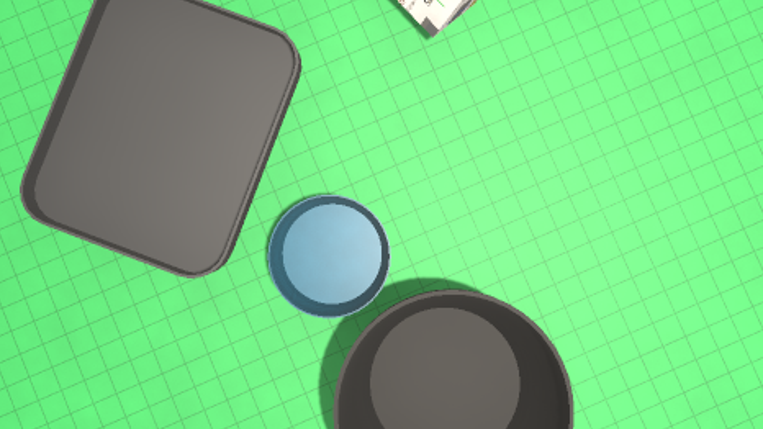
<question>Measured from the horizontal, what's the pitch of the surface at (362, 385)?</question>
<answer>roughly 70°</answer>
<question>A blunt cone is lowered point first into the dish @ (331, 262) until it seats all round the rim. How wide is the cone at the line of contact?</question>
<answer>roughly 3.2 in</answer>
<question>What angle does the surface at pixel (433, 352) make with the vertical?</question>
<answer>roughly 90°</answer>
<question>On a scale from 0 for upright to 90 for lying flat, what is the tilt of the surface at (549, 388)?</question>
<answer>roughly 13°</answer>
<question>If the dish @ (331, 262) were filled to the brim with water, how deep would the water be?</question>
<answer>roughly 1.0 in</answer>
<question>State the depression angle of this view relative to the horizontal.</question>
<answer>roughly 89°</answer>
